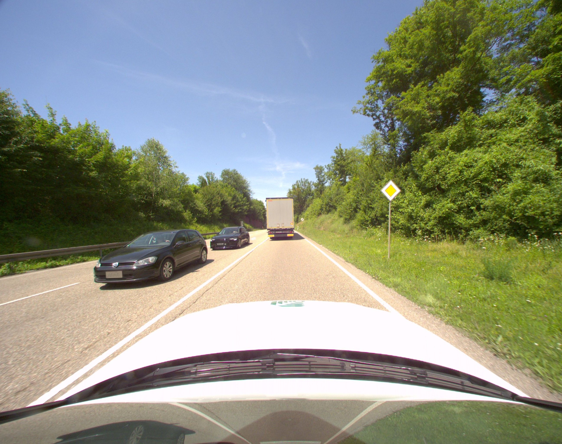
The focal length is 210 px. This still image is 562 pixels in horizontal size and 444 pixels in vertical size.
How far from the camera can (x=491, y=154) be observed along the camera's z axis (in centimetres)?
829

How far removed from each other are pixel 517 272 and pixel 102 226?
22414 millimetres

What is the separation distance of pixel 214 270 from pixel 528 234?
417 inches

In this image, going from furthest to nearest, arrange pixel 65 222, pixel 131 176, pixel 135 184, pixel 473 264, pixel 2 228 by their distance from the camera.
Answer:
pixel 135 184 → pixel 131 176 → pixel 65 222 → pixel 2 228 → pixel 473 264

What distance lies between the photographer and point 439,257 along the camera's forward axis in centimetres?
714

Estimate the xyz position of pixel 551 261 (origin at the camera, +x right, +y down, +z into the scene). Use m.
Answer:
(6.75, 1.02, 5.32)

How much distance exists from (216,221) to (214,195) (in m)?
7.16

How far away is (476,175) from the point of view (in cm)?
865

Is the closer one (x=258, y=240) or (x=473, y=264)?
(x=473, y=264)

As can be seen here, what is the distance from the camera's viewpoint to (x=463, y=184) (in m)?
8.99

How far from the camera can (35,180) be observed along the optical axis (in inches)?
478

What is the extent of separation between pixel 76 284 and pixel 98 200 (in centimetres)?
1424

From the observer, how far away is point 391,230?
46.4 ft

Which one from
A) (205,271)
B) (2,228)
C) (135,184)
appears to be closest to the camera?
(205,271)

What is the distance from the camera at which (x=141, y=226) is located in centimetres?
1940

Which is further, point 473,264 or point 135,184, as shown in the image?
point 135,184

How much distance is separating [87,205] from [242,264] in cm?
1655

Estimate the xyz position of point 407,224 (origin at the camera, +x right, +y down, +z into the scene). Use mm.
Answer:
(6638, 184, 11413)

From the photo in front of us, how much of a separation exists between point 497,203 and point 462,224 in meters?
1.44

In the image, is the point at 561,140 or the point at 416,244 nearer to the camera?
the point at 561,140

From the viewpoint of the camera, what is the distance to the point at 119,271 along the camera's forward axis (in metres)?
5.41

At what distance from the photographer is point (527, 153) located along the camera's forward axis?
7398mm

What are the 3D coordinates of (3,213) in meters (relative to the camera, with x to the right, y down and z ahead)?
(-14.87, -0.36, 11.12)
